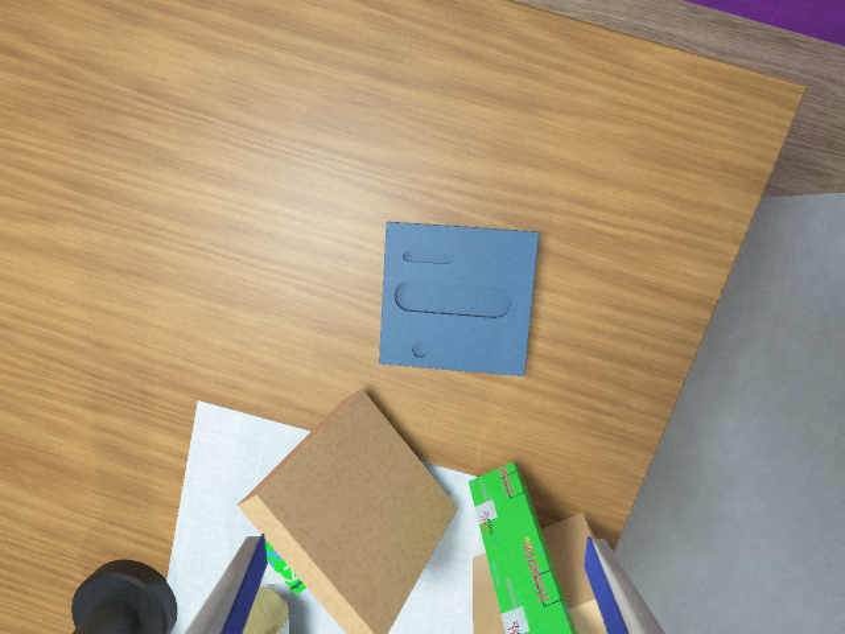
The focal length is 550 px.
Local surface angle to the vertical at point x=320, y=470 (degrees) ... 28
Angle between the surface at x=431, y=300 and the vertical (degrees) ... 90
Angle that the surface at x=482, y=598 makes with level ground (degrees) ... 90
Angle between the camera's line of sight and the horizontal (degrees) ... 78
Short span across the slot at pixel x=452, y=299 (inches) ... 1
